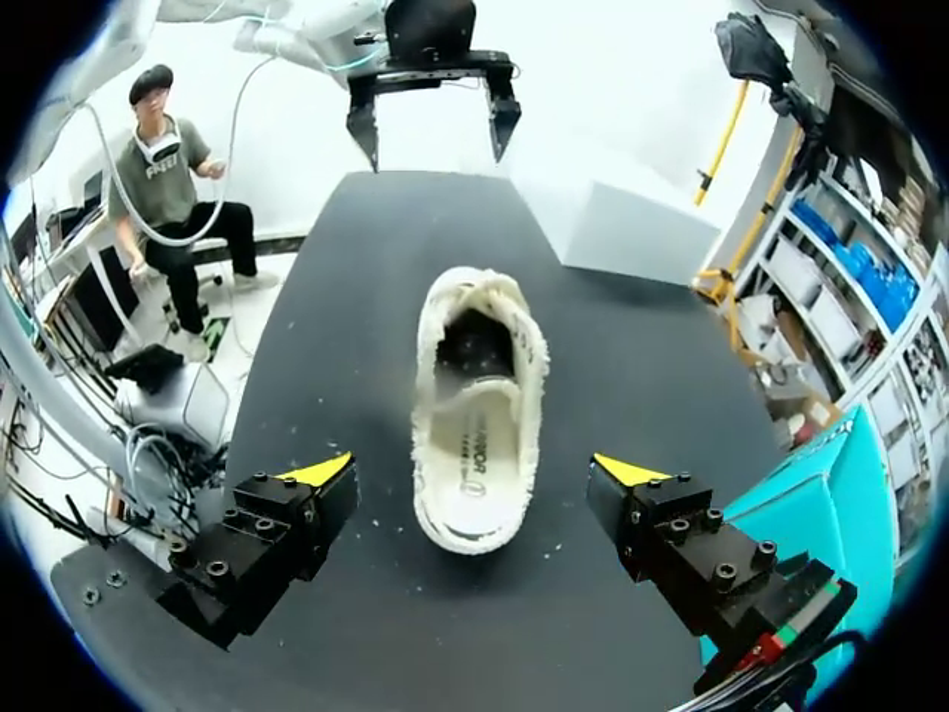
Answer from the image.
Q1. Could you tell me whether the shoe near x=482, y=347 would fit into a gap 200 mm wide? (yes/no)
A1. Yes

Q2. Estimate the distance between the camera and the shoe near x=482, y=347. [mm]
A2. 227

